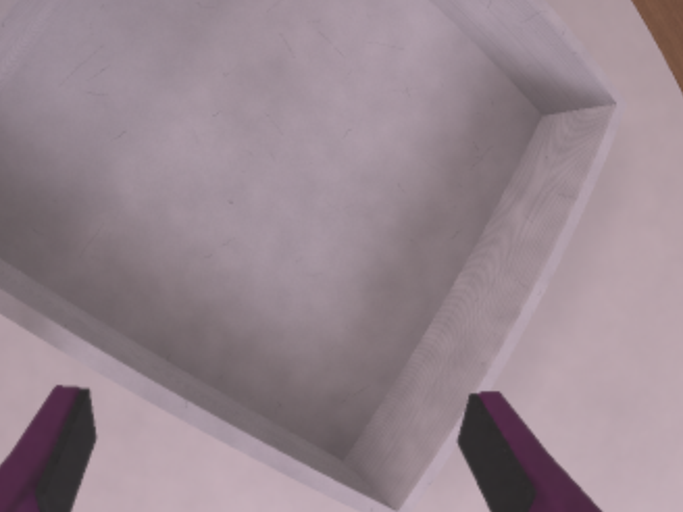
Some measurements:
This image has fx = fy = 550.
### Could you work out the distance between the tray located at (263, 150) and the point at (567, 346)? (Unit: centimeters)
17.2

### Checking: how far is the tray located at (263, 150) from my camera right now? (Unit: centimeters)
18.1

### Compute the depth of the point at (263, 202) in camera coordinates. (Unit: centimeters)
18.2

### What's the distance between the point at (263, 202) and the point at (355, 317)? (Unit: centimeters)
5.3

